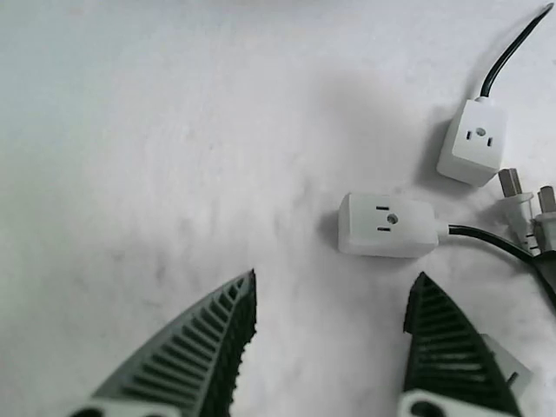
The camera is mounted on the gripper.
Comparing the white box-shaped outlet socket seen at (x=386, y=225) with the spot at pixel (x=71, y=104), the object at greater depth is the spot at pixel (x=71, y=104).
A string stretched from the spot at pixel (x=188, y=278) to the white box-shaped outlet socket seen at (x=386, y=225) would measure 10.8 centimeters.
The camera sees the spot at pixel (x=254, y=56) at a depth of 27.2 centimeters.
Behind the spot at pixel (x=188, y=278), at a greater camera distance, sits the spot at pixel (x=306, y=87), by 5.1 centimeters.
